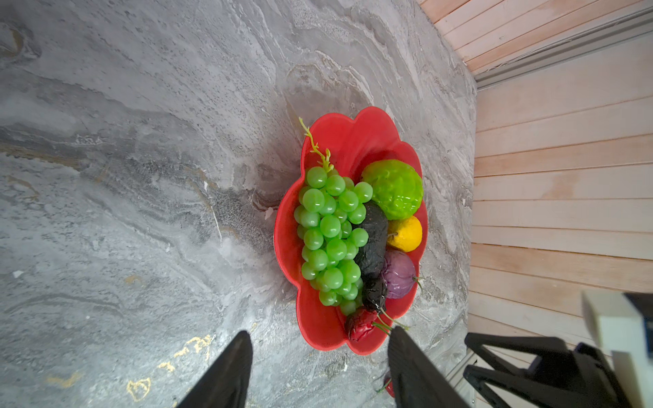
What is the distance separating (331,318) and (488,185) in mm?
667

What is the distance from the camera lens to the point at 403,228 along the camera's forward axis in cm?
28.9

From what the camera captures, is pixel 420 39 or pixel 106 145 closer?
pixel 106 145

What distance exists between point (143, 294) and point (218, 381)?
0.457ft

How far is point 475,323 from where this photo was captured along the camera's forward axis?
0.684 m

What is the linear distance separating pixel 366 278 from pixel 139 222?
221 millimetres

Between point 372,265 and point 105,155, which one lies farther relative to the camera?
point 372,265

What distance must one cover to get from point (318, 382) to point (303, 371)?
0.033 metres

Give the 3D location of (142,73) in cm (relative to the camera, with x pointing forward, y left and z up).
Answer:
(16.3, 12.6, 9.1)

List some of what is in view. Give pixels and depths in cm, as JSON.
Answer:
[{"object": "glossy red flower-shaped bowl", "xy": [349, 130], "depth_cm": 24.1}]

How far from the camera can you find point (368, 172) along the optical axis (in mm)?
279

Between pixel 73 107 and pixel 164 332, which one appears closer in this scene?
pixel 73 107

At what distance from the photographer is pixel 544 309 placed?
1.895 feet

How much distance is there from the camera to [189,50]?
7.15 inches

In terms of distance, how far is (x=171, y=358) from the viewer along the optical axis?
178 millimetres

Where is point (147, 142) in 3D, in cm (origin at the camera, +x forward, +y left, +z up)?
(16.6, 12.4, 4.6)

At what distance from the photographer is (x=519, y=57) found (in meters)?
0.593

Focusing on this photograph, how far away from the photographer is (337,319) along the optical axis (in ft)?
0.799
